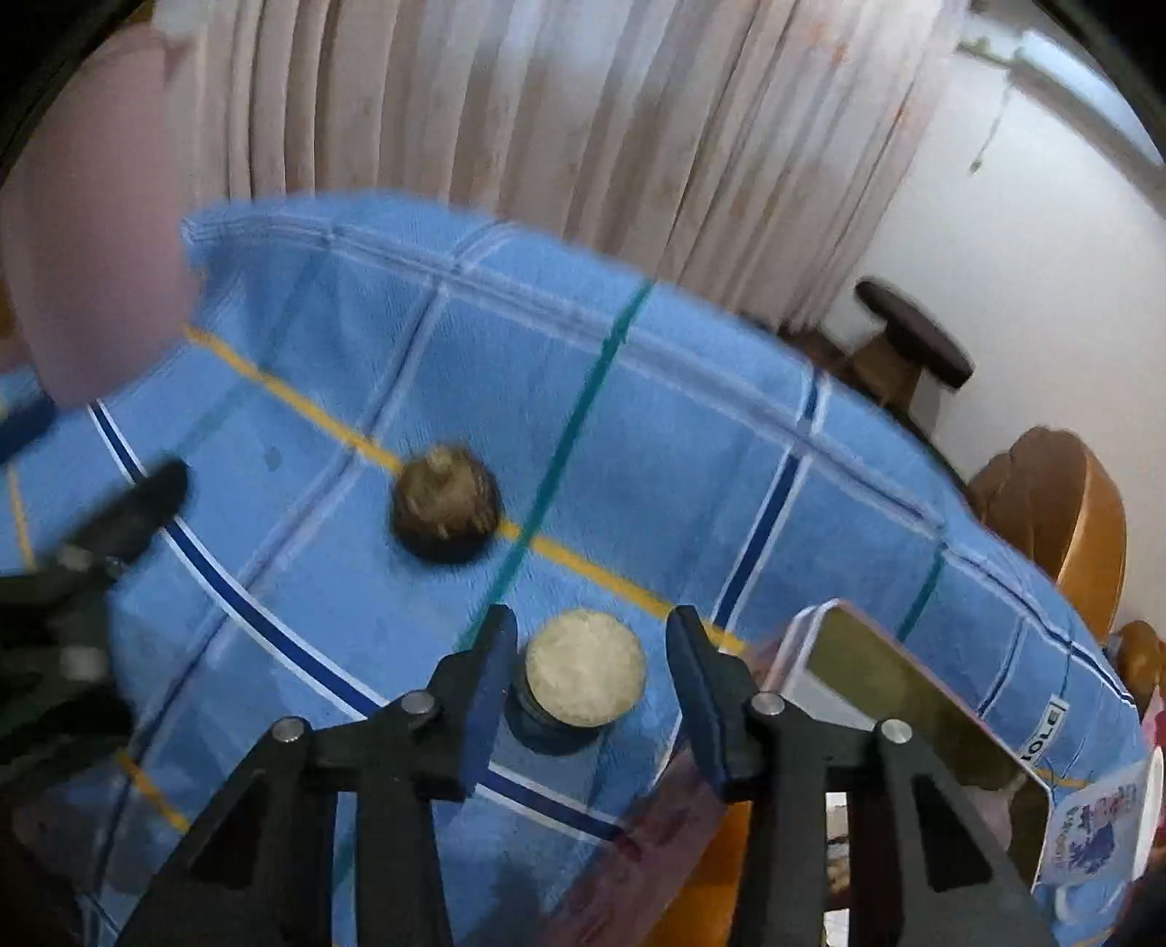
1. Give the depth of the metal tin relative to the camera. Report lengths in cm. Tell me briefly.
That's 12.5 centimeters.
2. Hey, how wide's the dark brown round fruit? Report lengths in cm. Tell me briefly.
Maybe 3.8 centimeters.
3. What depth would a depth sensor at the camera report for the dark brown round fruit? Report lengths in cm. Tell me briefly.
13.7 centimeters from the camera.
